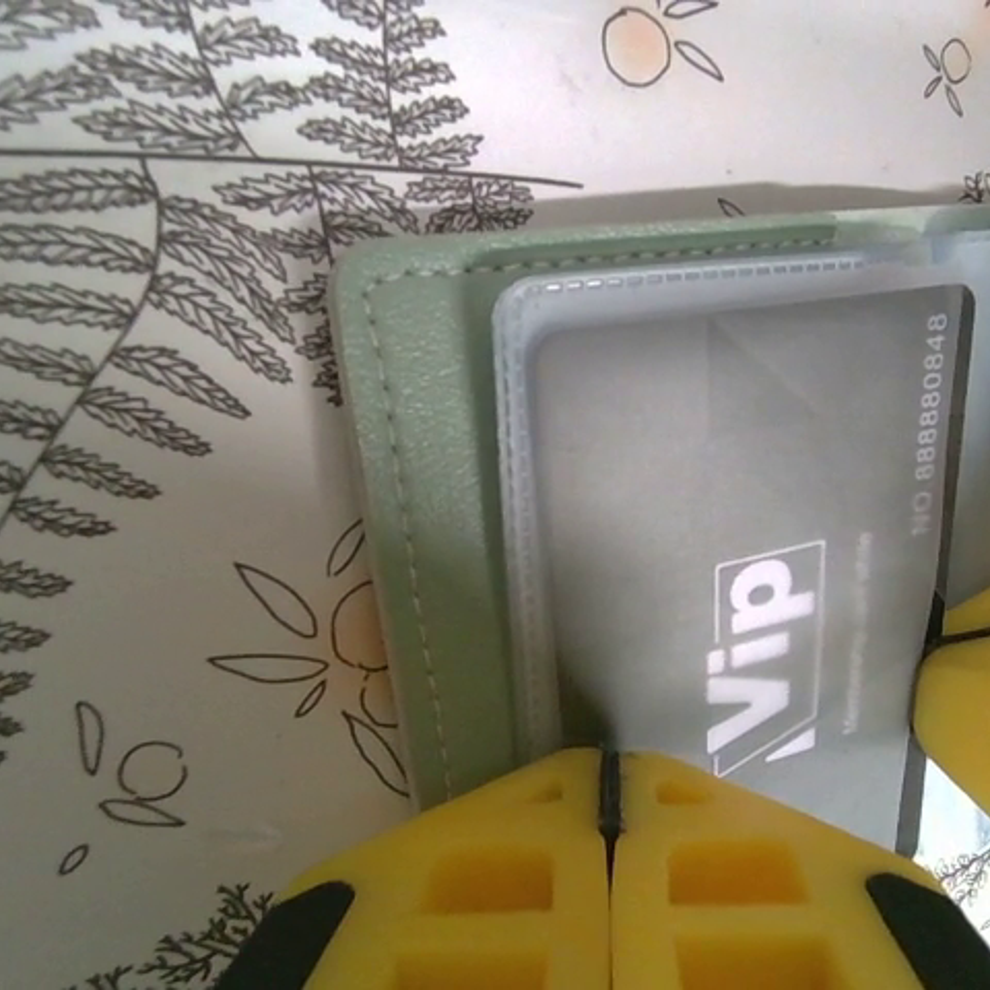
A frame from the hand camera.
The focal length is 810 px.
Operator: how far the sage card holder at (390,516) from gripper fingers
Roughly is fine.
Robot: The sage card holder at (390,516) sits 4 cm from the gripper's fingertips.
